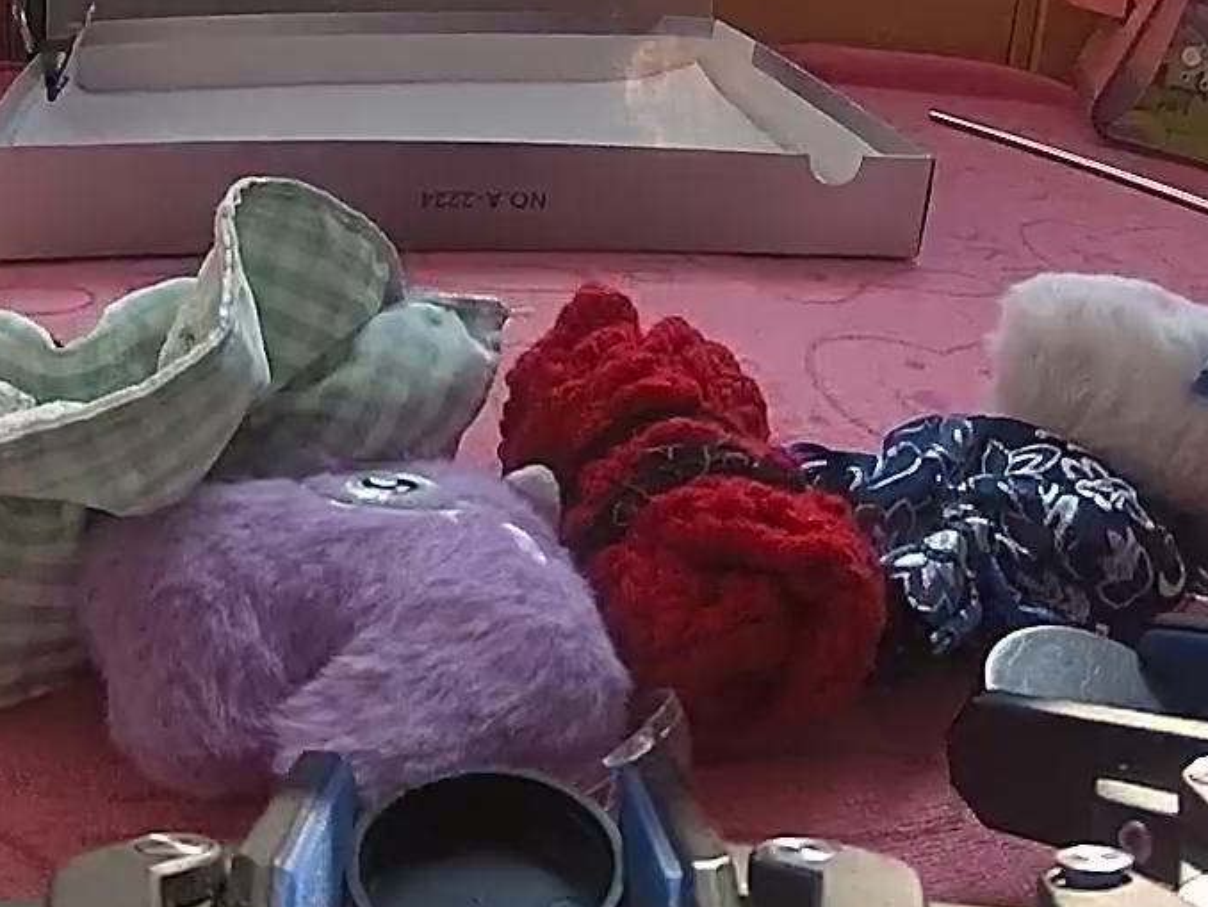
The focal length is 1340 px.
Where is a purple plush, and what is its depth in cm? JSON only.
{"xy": [410, 622], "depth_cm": 18.2}
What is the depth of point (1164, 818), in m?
0.131
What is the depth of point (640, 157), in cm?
38.9
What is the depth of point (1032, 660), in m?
0.179
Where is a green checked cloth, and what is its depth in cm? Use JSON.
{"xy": [351, 391], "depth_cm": 21.6}
